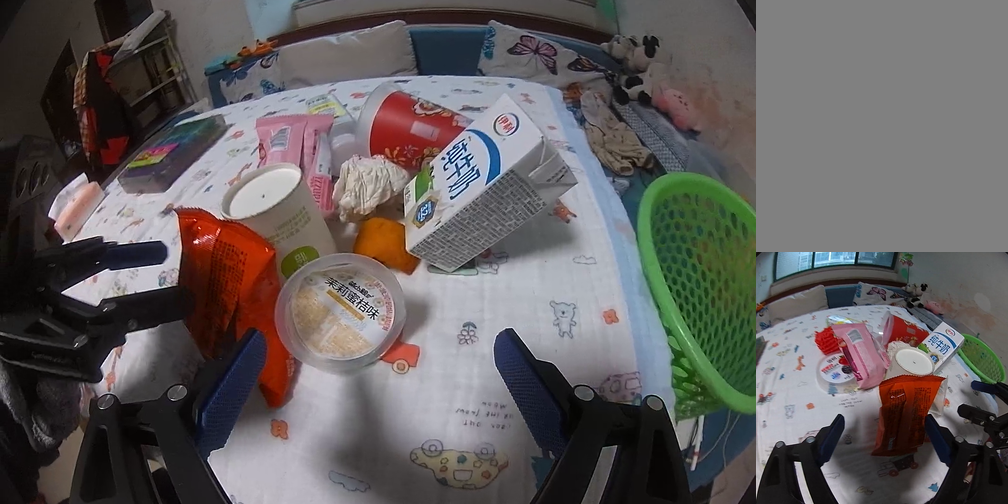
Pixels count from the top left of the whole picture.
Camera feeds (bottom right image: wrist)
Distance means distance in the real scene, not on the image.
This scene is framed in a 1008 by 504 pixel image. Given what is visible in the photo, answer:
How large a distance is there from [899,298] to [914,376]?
132.4 cm

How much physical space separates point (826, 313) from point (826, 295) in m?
0.761

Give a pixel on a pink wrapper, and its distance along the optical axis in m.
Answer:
[862,354], 0.182 m

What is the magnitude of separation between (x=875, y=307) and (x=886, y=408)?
0.550m

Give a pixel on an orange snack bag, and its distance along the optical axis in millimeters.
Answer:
(903,414), 118 millimeters

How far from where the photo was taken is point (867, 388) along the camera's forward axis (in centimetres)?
20.3

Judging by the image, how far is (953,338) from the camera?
0.205m

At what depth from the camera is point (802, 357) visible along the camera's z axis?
0.232m

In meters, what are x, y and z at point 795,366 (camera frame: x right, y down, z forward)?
(-0.194, -0.029, 0.214)

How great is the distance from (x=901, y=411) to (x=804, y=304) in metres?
1.165

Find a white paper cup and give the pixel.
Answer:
(912, 363)

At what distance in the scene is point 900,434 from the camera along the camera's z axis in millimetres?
120

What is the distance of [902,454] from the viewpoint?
0.136 meters

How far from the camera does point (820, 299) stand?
2.670 feet

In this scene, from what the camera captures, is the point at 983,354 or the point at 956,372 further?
the point at 983,354

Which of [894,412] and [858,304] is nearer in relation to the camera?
[894,412]

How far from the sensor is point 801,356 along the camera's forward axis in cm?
23.4

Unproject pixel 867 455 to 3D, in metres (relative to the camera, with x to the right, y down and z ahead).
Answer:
(-0.020, 0.101, 0.133)

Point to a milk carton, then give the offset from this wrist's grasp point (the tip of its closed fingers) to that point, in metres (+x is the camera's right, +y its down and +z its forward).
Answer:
(943,347), offset (0.123, -0.105, 0.084)

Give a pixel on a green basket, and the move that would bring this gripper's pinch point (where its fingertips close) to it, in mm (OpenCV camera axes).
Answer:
[980, 358], offset (476, -142, 299)

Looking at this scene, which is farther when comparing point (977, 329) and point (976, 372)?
point (977, 329)

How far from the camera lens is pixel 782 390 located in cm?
17.1
